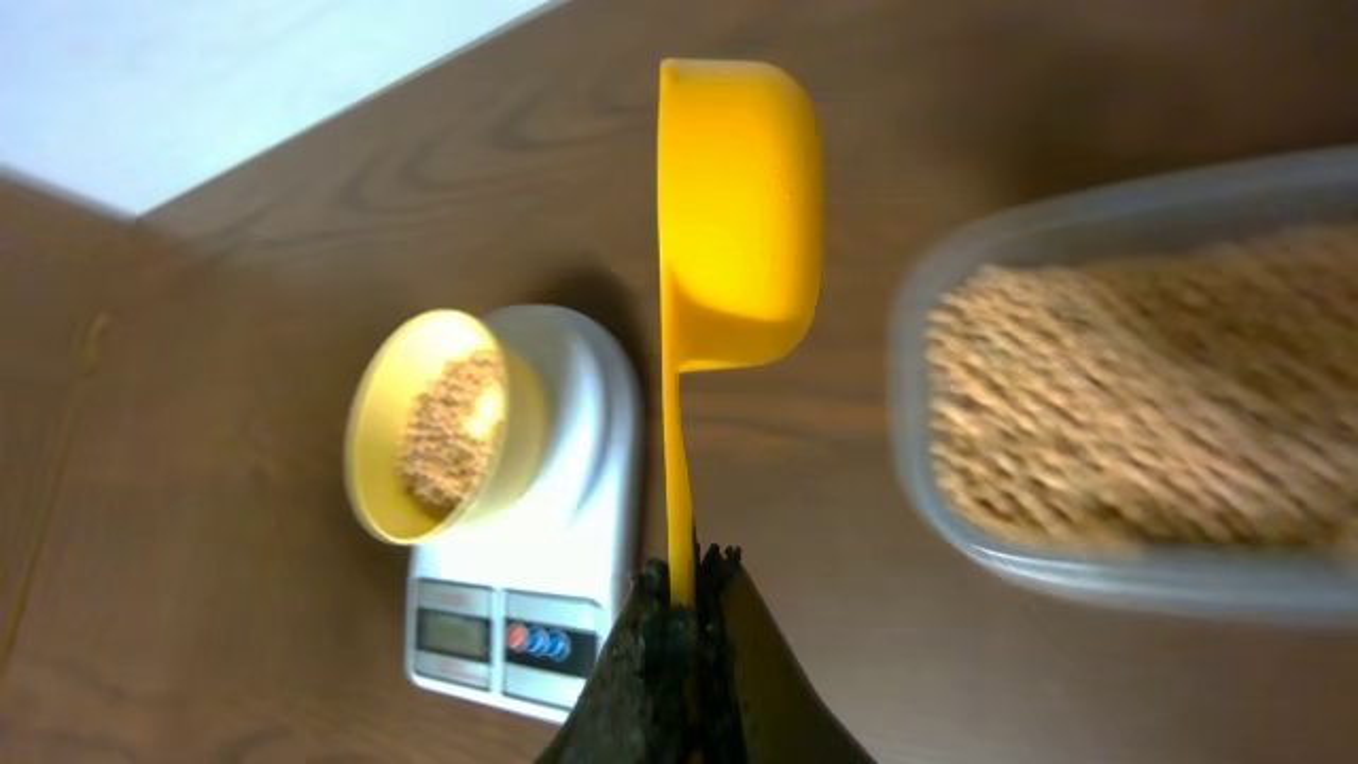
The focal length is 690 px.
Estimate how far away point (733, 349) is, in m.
0.13
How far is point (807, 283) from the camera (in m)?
0.13
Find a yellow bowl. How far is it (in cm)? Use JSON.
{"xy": [440, 336], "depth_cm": 36.9}
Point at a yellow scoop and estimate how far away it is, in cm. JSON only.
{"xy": [737, 187], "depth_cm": 12.3}
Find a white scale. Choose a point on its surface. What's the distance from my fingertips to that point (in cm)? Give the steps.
Where the fingertips would meet: at (671, 631), depth ≈ 9.5 cm
White scale: at (516, 593), depth ≈ 36.7 cm
Forward = object depth − fingertip depth = 36.7 − 9.5 = 27.2 cm
Right of the fingertips ≈ -8.3 cm
Down from the fingertips ≈ 8.0 cm
Straight-line distance = √(forward² + right² + down²) = √(27.2² + (-8.3)² + 8.0²) = 29.5 cm
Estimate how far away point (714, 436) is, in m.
0.35
